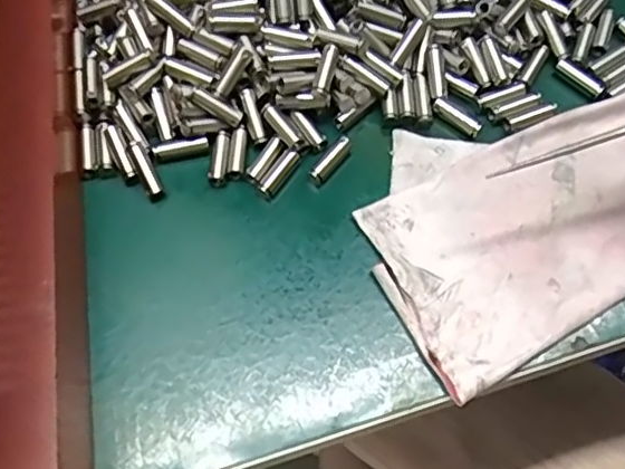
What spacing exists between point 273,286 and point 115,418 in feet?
0.258

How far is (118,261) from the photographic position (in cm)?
28.1

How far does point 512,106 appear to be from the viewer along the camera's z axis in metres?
0.300

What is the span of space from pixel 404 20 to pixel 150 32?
0.382ft

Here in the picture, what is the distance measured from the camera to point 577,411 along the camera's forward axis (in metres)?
0.395

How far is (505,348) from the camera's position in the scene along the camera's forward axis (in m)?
0.255

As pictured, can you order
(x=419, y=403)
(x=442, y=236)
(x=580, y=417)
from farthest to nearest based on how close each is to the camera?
(x=580, y=417), (x=442, y=236), (x=419, y=403)

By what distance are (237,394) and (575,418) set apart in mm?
237

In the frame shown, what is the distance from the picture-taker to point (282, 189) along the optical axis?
0.291 meters

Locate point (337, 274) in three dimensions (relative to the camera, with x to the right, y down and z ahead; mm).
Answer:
(10, 16, 273)

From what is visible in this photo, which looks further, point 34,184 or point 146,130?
point 146,130

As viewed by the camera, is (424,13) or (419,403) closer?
(419,403)

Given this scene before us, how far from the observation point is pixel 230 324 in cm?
26.7

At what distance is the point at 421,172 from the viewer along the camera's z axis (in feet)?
0.964

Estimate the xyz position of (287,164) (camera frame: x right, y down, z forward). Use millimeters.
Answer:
(-11, -31, 293)

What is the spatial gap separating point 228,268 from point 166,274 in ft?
0.085

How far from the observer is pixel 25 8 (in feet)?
0.948

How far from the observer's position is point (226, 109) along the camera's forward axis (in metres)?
0.293

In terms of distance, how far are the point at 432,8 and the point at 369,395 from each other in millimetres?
180

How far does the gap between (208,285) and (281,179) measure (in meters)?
0.056

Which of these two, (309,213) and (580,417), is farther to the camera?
(580,417)

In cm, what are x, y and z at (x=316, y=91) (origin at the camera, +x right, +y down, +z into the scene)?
(0.2, -6.3, 28.9)

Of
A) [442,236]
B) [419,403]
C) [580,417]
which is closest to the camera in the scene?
[419,403]
